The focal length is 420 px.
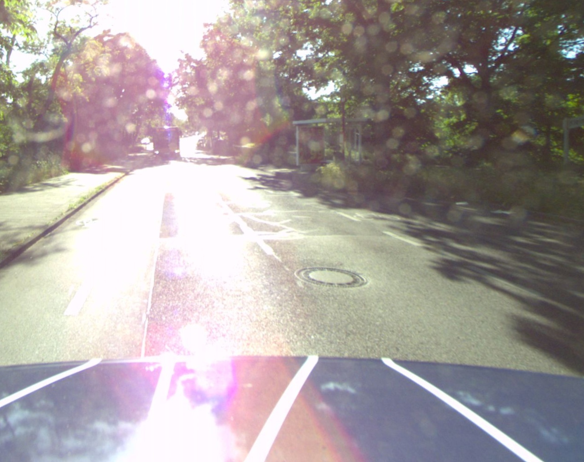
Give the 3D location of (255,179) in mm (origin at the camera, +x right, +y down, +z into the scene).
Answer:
(-1632, -2101, 17995)

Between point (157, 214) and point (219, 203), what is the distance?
6.61ft

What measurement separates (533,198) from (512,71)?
15955 mm

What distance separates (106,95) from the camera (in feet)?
122

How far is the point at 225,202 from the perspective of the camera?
37.2ft

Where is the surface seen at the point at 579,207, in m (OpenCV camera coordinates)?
(4.83, -0.56, 9.29)

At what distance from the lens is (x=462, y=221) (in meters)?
9.74

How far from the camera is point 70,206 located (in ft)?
31.8

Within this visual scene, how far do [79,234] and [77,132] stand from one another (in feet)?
108

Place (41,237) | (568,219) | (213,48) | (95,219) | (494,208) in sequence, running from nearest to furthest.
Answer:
(41,237) → (95,219) → (568,219) → (494,208) → (213,48)

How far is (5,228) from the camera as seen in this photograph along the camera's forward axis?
699cm

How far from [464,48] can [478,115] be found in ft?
20.1

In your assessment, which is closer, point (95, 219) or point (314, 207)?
point (95, 219)

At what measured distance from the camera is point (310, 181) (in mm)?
16252

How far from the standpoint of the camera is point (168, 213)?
9.63 meters

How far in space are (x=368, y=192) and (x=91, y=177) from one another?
11.6m

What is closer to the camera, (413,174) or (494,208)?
(494,208)

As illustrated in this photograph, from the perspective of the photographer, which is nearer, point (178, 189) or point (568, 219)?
point (568, 219)

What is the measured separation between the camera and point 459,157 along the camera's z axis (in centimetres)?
2565

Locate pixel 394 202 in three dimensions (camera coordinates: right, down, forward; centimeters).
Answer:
(246, -82, 1221)

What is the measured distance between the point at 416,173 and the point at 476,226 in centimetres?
556

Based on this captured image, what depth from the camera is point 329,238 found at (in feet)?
25.7

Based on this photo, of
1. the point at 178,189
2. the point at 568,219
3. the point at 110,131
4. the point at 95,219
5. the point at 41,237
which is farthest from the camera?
the point at 110,131
